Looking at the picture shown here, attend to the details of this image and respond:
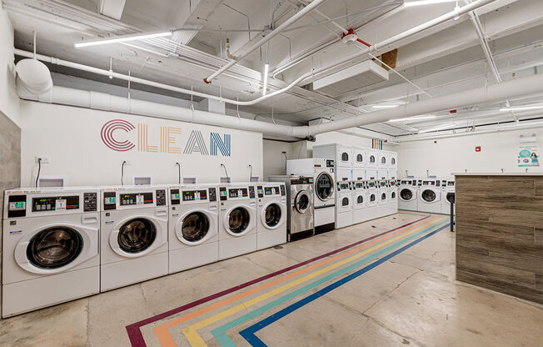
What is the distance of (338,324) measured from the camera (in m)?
2.03

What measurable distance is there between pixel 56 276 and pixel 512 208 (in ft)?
16.5

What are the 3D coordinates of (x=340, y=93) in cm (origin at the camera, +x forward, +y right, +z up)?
(427, 133, 154)

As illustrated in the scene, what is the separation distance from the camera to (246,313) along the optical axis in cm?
221

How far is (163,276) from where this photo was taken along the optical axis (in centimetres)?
302

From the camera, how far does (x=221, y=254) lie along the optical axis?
355 centimetres

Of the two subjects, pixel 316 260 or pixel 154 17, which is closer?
pixel 154 17

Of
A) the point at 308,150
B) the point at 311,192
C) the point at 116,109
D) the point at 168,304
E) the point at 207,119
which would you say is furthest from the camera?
the point at 308,150

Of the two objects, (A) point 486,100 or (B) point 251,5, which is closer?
(B) point 251,5

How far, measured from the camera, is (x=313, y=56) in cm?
344

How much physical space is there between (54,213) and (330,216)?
16.3 feet

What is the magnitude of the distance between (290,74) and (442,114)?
17.2ft

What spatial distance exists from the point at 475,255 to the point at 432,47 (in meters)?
2.76

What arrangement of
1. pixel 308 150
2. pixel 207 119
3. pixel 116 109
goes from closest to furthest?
pixel 116 109
pixel 207 119
pixel 308 150

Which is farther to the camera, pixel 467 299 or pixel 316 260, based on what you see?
pixel 316 260

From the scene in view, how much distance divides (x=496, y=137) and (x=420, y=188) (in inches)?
118

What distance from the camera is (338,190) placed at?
223 inches

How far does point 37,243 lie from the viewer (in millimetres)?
2348

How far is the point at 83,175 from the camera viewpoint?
325 cm

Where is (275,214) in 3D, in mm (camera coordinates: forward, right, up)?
(4422, 75, -824)

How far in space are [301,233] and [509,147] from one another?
7968 mm

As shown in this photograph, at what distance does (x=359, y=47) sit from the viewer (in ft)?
9.93

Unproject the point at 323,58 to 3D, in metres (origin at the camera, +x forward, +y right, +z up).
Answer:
(3.46, 0.82, 1.79)
